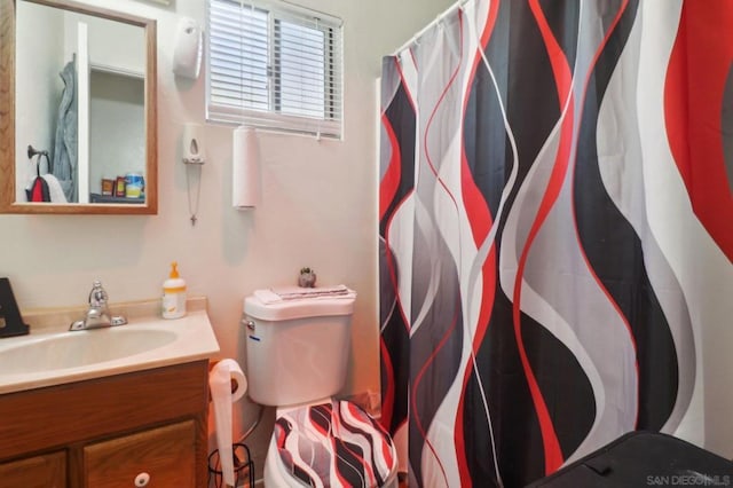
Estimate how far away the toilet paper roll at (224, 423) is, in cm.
106.9
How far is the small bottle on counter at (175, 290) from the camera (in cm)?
123.7
